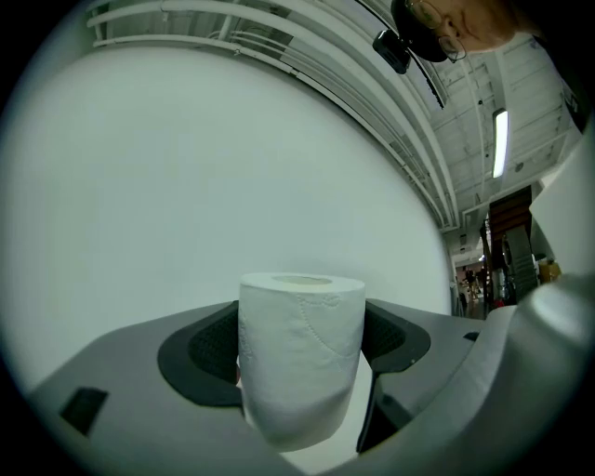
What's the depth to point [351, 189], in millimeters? 545
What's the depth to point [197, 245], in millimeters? 214
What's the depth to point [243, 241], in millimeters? 260
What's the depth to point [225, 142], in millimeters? 298
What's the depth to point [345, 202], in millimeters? 488
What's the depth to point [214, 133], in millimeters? 287
